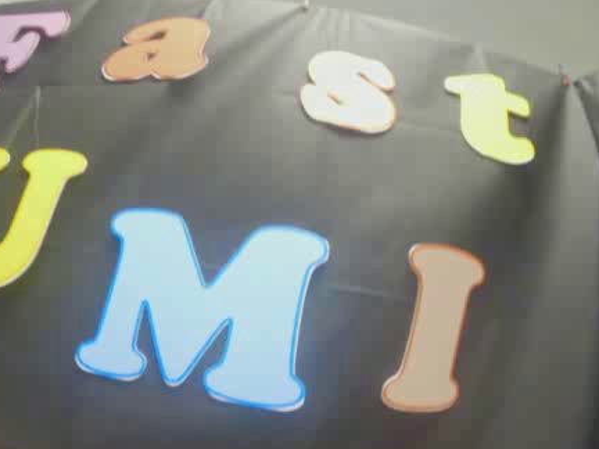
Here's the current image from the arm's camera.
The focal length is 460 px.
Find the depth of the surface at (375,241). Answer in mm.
716 mm
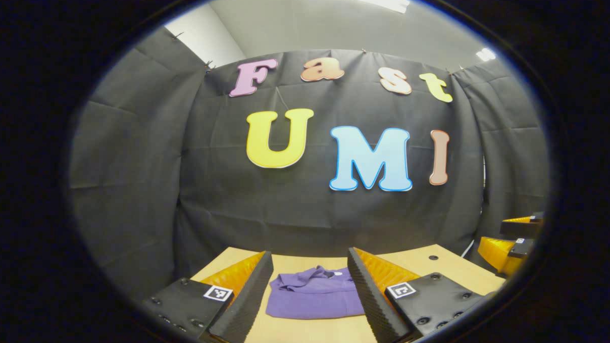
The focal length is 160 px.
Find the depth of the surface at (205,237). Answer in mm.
829 mm
